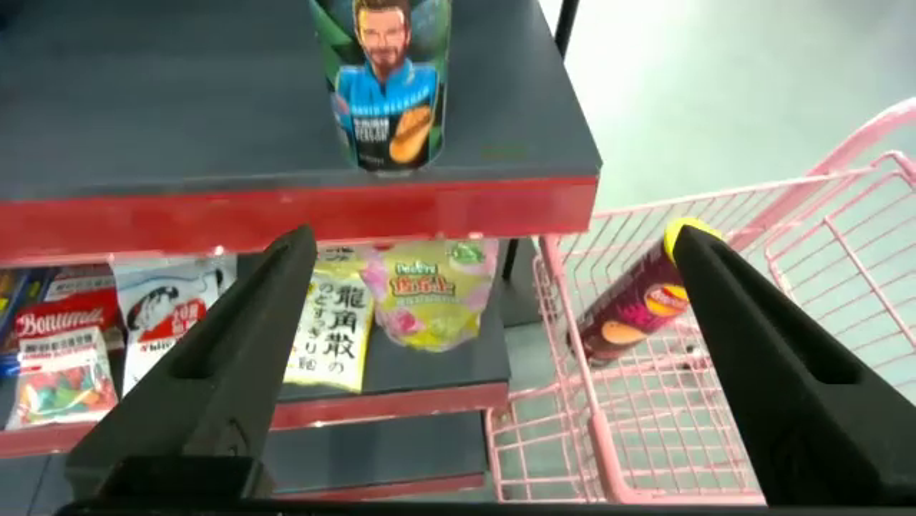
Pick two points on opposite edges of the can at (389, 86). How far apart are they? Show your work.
Actual size ≈ 5.9 cm
Edges: (328, 86), (445, 86)
Size in the image = 445 - 328 = 117 px
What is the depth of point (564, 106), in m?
0.32
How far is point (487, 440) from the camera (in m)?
0.97
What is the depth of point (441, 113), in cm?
26.7
